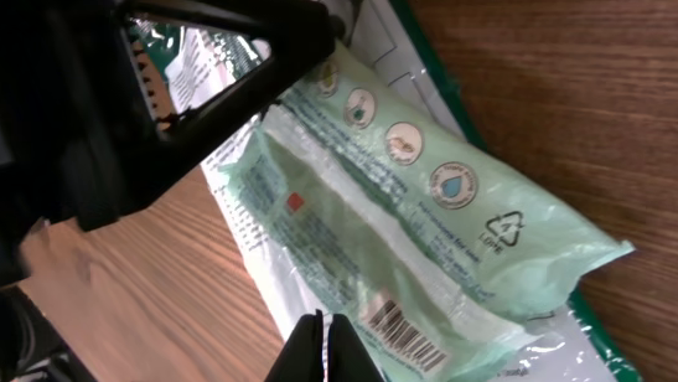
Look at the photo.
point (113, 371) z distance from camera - 42.9 cm.
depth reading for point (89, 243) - 38.7 cm.
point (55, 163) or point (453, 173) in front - Point (55, 163).
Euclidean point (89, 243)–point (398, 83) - 37.3 cm.
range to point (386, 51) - 14.5 cm.
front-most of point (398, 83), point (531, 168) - Point (531, 168).
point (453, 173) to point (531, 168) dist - 2.3 cm.
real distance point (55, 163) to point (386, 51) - 10.9 cm.
